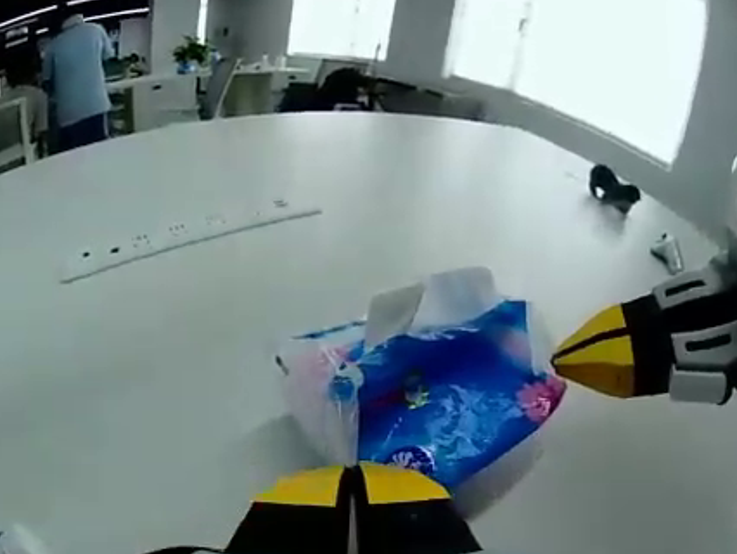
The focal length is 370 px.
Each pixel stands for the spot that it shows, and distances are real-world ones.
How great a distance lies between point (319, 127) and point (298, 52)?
11.985 feet

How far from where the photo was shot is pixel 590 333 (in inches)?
6.66

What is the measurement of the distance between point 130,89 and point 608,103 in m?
3.271

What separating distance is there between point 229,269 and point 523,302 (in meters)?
0.237

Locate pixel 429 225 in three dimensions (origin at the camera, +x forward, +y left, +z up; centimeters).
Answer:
(43.8, -7.5, 6.2)

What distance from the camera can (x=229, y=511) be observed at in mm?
142

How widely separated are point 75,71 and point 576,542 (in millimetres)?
2662

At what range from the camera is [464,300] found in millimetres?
192

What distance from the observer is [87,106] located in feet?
5.247

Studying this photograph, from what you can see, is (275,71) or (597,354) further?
(275,71)

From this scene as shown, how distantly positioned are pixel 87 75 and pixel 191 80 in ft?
3.163

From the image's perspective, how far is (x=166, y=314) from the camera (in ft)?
0.807

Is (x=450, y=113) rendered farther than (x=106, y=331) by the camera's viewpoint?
Yes

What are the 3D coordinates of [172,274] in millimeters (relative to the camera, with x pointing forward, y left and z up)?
(285, 169, 5)

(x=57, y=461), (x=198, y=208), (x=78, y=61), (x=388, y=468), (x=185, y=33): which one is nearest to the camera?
(x=388, y=468)

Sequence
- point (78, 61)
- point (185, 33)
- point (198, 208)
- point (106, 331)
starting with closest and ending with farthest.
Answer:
1. point (106, 331)
2. point (198, 208)
3. point (78, 61)
4. point (185, 33)

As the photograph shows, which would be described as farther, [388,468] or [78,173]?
[78,173]

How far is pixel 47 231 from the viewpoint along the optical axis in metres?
0.316

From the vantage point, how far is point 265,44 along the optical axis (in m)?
3.952

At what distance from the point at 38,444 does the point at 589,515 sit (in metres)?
0.340

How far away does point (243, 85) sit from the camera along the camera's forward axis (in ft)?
8.991

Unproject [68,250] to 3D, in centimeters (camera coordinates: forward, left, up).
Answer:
(29.1, 31.4, 3.7)

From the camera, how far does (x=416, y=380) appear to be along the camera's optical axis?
16.0 cm
